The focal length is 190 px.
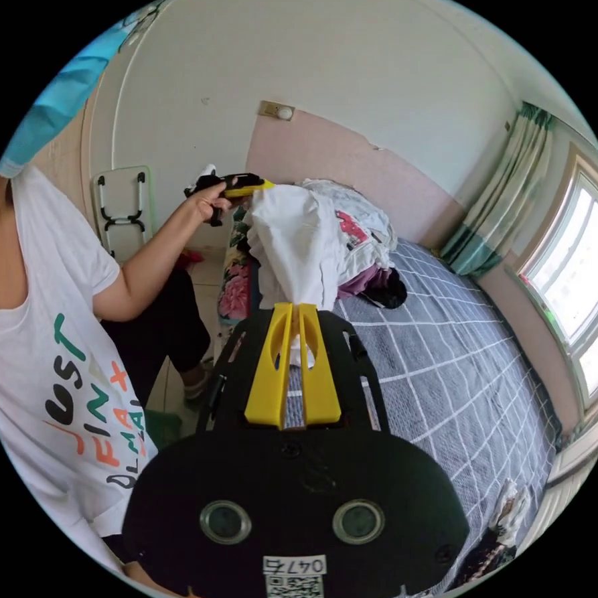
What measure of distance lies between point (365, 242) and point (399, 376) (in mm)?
498

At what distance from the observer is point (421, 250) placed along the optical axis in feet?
4.861

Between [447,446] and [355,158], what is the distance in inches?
62.01

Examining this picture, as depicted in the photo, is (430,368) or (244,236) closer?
(430,368)

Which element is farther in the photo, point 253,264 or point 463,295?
point 463,295

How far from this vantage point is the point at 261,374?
0.238 ft

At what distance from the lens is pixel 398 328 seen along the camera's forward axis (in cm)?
65.2

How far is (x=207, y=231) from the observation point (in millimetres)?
1335

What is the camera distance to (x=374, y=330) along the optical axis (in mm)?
609

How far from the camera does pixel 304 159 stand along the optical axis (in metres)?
1.022

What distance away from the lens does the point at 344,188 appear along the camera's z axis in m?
1.113

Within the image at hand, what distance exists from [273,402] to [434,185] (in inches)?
75.48

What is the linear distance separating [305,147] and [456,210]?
1.582 meters

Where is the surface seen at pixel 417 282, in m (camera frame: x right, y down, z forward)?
(0.703, -0.104, 0.986)

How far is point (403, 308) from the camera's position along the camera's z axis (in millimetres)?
750

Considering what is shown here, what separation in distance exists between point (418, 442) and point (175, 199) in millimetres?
1754

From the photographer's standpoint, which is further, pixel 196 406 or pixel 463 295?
pixel 463 295

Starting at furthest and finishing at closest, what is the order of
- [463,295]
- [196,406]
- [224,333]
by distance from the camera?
1. [463,295]
2. [196,406]
3. [224,333]

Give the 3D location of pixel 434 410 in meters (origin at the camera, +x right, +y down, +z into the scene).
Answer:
(0.440, 0.360, 0.447)

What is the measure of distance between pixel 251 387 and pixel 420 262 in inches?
60.53

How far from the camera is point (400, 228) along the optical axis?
1.471 meters

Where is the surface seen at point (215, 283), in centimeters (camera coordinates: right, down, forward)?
(-60.0, -11.3, 127.4)

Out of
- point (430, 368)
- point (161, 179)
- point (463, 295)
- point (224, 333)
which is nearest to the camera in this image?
point (224, 333)
